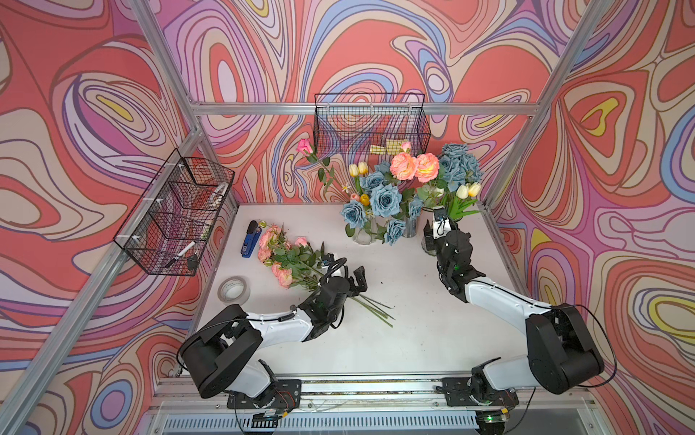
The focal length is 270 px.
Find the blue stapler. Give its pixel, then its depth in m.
(253, 231), 1.082 m
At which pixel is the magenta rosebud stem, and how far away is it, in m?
(304, 145), 0.834 m
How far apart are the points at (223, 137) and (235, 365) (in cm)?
85.5
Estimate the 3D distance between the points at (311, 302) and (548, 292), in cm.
80.4
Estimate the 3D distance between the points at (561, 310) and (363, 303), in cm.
57.0
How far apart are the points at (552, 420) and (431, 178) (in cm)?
73.8
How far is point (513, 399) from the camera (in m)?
0.73
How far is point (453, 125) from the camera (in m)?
1.00
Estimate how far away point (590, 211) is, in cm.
73.7
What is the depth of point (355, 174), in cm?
91.9
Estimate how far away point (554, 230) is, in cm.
87.6
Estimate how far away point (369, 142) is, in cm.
104.4
